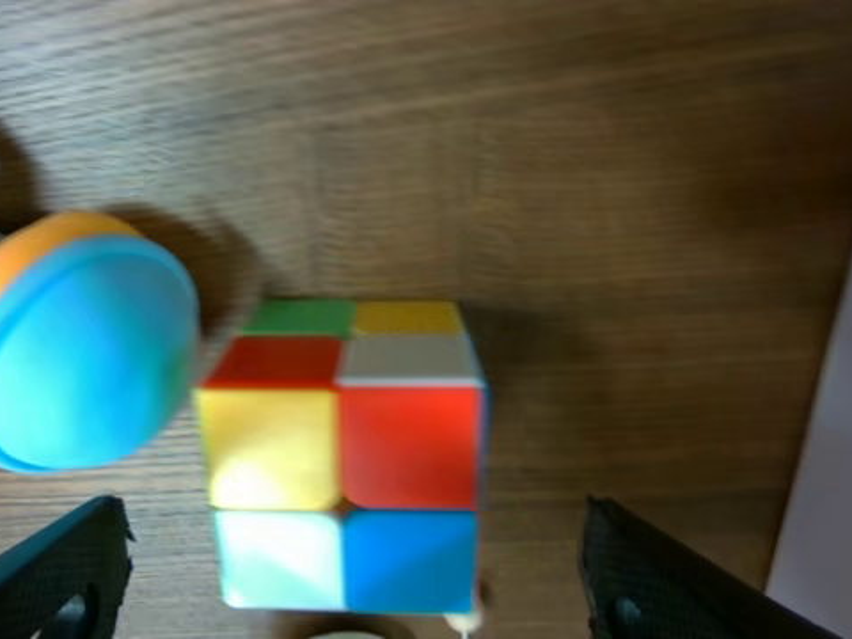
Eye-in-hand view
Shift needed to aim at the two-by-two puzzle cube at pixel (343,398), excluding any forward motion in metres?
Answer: left: 0.002 meters and up: 0.018 meters
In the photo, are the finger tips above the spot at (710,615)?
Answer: yes
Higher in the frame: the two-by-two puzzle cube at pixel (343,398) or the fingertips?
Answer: the two-by-two puzzle cube at pixel (343,398)
